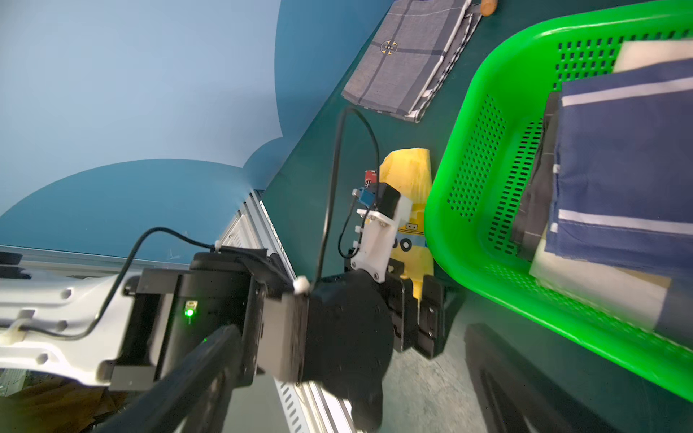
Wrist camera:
> From the jaws, how far left or right is the green basket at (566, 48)?
22.4 centimetres right.
> From the jaws, how far left or right is the cloth at (622, 206)?
23.4 centimetres right.
> What is the remaining forward travel for the fingers to reach the cloth at (622, 206)?
12.4 centimetres.
> Tell me whether the jaws would still fall short of the green basket once pushed 30 centimetres along their axis.
Nope.
> How much higher or lower than the tool line is the green basket, as seen by the wrist camera?
11.4 centimetres up.
